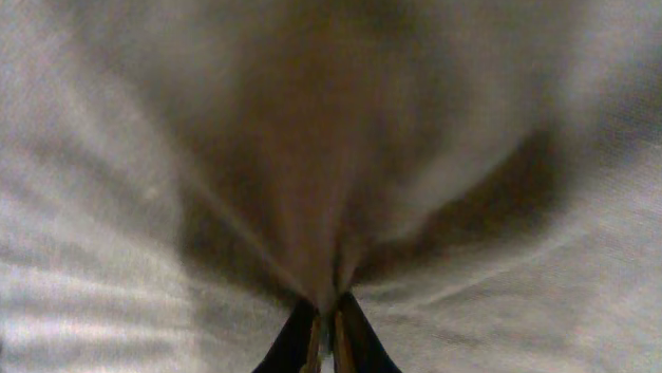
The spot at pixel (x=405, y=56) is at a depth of 71 millimeters.
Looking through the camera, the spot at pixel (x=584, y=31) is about 68 millimeters away.
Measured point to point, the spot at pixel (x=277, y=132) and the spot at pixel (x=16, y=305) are 101 millimeters apart.
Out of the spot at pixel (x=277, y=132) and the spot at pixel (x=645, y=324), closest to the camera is the spot at pixel (x=277, y=132).
